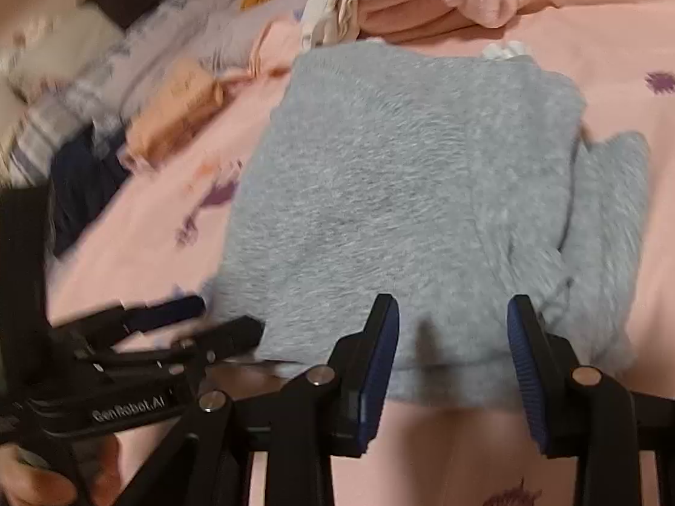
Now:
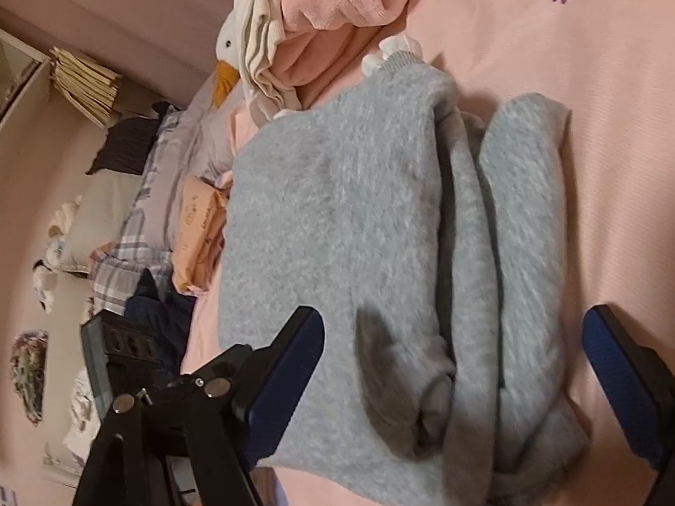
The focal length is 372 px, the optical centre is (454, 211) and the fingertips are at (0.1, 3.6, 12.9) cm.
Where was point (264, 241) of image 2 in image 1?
[351, 136]
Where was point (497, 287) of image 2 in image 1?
[603, 235]
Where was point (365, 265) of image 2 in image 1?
[490, 191]
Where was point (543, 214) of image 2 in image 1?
[642, 202]
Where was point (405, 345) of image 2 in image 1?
[540, 250]
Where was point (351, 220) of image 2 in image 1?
[483, 154]
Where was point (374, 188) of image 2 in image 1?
[511, 139]
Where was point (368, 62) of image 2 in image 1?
[492, 48]
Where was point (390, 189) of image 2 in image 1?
[544, 144]
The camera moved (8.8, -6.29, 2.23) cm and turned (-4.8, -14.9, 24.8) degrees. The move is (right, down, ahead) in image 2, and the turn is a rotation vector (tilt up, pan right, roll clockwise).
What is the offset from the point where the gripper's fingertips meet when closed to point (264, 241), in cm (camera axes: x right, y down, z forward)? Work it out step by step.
Same point in image 1: (351, 136)
Lens distortion: too large to triangulate
Depth ≈ 20.0 cm
Right of the camera ≈ -11.3 cm
Down from the camera ≈ 1.8 cm
From the fingertips = (right, down, depth) - fingertips = (-11.3, 1.8, 20.0) - (0.1, 3.6, 12.9) = (-11.4, -1.8, 7.1) cm
Would closing now pinch that exact spot? no
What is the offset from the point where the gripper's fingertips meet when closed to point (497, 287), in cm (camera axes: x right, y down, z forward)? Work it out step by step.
Same point in image 1: (603, 235)
Lens distortion: small
Corrected for the turn = (603, 235) rotated by (4.8, 14.9, -24.8) degrees = (718, 108)
Parallax in x = 718 - 497 = 221 px
Pixels from centre = 718 - 454 = 264 px
Depth = (focal length * move right - pixels from centre * move ahead) / parallax = (372 * 8.8 - 264 * 2.23) / 221 = (3273.6 - 588.72) / 221 = 2684.88 / 221 = 12.1 cm
Right of the camera = (x - centre x) * depth / focal length = (497 - 454) * 12.1 / 372 = 1.4 cm
Down from the camera = (y - centre y) * depth / focal length = (287 - 211) * 12.1 / 372 = 2.5 cm
From the fingertips = (right, down, depth) - fingertips = (1.4, 2.5, 12.1) - (0.1, 3.6, 12.9) = (1.3, -1.1, -0.8) cm
Would closing now pinch that exact spot? maybe
